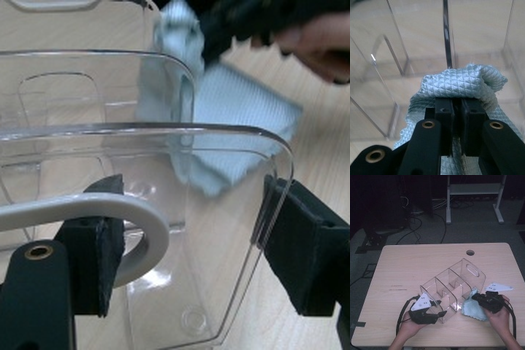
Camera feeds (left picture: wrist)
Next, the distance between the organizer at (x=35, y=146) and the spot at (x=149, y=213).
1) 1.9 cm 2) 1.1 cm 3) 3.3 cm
3) 3.3 cm
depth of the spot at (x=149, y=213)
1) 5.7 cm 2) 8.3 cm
2) 8.3 cm
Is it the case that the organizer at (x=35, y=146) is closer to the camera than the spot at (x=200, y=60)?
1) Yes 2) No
1) Yes
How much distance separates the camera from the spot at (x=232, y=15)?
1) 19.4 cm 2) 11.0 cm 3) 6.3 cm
1) 19.4 cm
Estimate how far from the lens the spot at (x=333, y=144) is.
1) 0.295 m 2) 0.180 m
1) 0.295 m
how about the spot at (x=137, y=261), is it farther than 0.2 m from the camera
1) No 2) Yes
1) No
